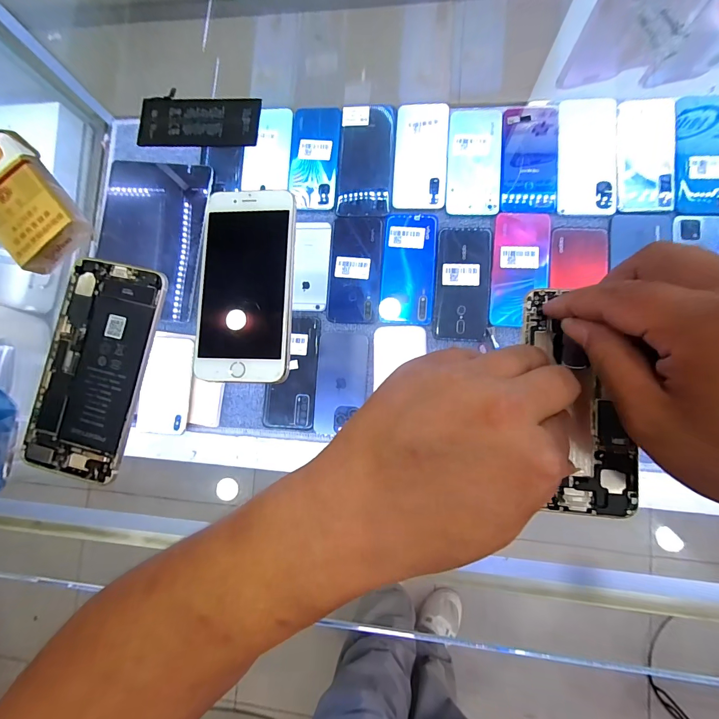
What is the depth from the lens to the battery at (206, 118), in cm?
27.4
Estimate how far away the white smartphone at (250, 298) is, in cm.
25.1
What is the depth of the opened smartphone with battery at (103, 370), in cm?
26.4
